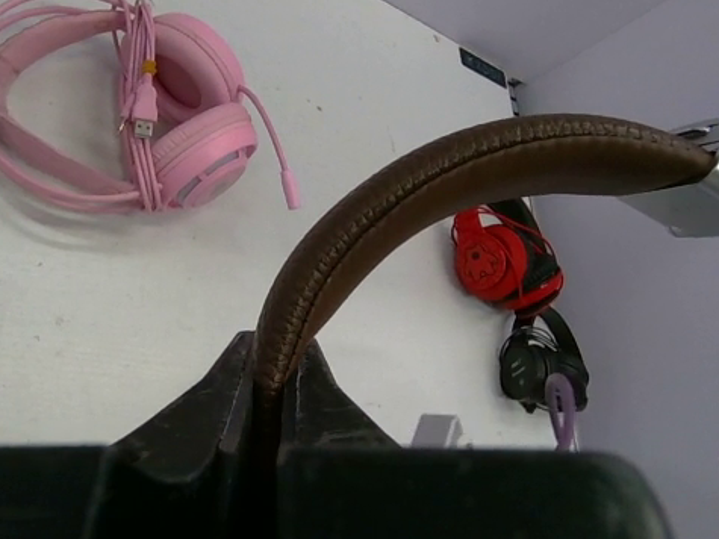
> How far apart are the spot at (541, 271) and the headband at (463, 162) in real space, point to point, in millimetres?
625 millimetres.
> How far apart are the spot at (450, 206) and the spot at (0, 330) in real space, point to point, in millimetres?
380 millimetres.
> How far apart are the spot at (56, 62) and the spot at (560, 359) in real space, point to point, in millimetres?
610 millimetres.
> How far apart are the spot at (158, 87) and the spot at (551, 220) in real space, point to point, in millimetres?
656 millimetres.
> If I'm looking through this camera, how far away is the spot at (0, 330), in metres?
0.387 metres.
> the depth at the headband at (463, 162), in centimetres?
11.5 centimetres.
